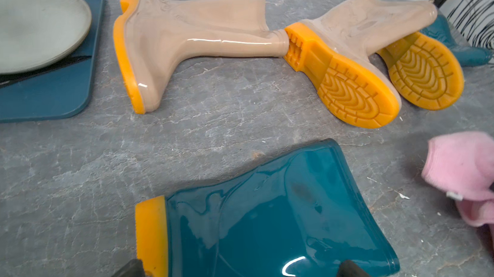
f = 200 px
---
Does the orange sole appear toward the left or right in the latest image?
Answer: Right
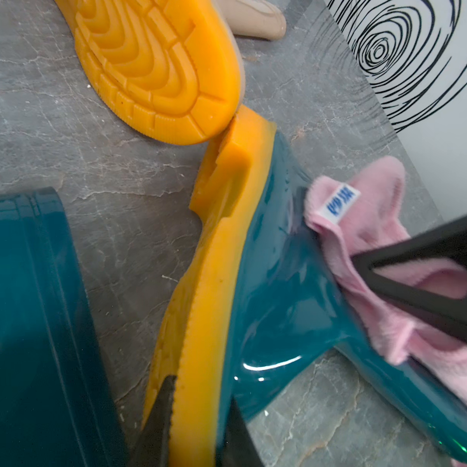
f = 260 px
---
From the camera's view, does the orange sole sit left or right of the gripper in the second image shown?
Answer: Left
